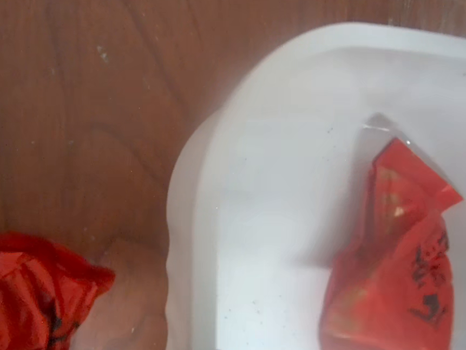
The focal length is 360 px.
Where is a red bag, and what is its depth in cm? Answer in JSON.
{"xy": [386, 318], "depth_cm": 15.9}
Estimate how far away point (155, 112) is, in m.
0.145
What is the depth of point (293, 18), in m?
0.167
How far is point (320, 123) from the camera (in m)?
0.165
